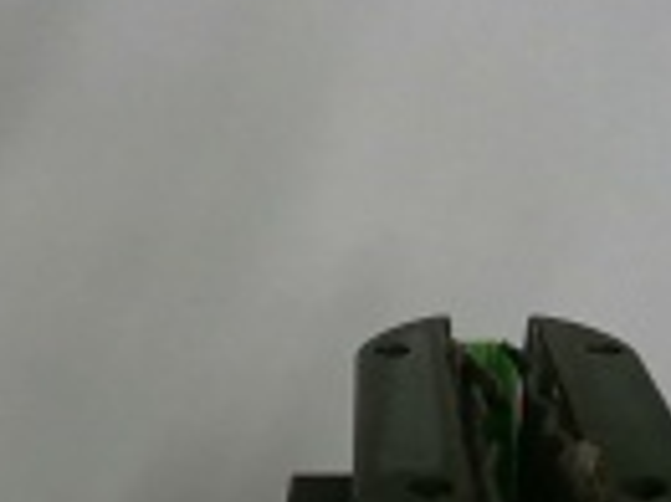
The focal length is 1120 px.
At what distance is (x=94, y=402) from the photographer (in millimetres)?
165

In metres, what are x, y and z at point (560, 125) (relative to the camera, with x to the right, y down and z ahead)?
(0.037, -0.020, 0.183)

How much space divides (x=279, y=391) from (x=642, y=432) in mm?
87

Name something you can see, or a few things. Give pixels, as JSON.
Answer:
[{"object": "small green plastic plug", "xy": [489, 371]}]

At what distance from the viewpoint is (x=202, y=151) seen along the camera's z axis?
0.180 metres

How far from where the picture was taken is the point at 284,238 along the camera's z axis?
0.175 meters

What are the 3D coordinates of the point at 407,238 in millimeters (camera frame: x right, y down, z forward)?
(11, -2, 176)

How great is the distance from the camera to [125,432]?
0.164 meters

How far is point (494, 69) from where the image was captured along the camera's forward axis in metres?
0.186

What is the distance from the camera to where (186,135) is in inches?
7.11

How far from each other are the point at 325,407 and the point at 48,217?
0.052 m

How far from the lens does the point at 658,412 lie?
0.090 m

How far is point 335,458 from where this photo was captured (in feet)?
0.536

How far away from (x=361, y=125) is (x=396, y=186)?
0.039 ft

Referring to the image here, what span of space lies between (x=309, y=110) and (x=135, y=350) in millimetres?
48
